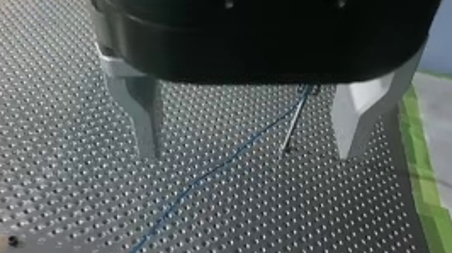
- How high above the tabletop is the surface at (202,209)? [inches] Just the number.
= 0.0
